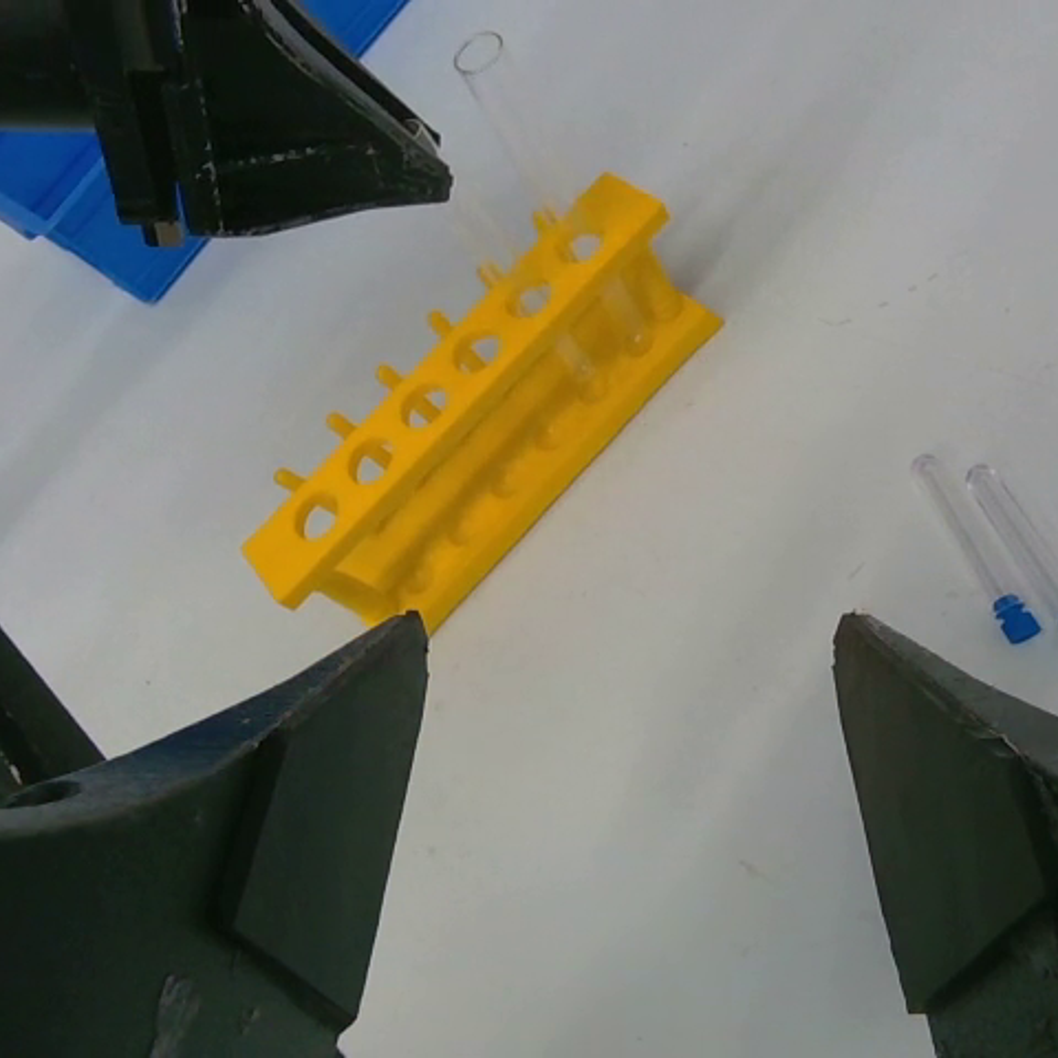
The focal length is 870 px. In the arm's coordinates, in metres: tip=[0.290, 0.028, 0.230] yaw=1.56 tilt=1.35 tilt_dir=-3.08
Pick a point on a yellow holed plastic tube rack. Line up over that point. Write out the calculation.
Yellow holed plastic tube rack: pixel (433, 486)
Where the gripper would land: (803, 808)
Gap right in the picture ≈ -0.152 m
Gap up in the picture ≈ 0.144 m
Picture right, in the arm's axes = (cos(yaw), sin(yaw)) = (cos(1.56), sin(1.56)) = (0.011, 1.000)
Picture up, in the arm's axes = (-sin(yaw), cos(yaw)) = (-1.000, 0.011)
Move = gap right × picture right + gap up × picture up = -0.152 × (0.011, 1.000) + 0.144 × (-1.000, 0.011) = (-0.146, -0.150) m
Target = tip + move = (0.290, 0.028) + (-0.146, -0.150) = (0.144, -0.122) m
Length of the move = √((-0.146)² + (-0.150)²) = 0.209 m
Lined up to begin with (within 0.02 m)? 0.209 ≥ 0.02, so no
